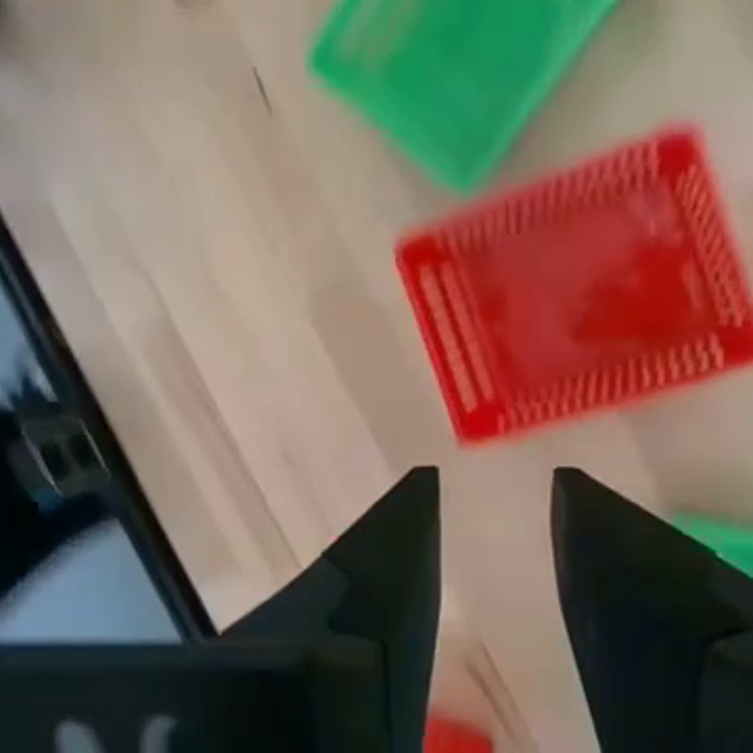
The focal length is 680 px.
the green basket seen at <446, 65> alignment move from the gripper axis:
0.6 centimetres to the left, 8.5 centimetres up
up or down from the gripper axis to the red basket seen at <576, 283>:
down
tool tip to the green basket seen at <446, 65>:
32.1 centimetres
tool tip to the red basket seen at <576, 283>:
27.0 centimetres
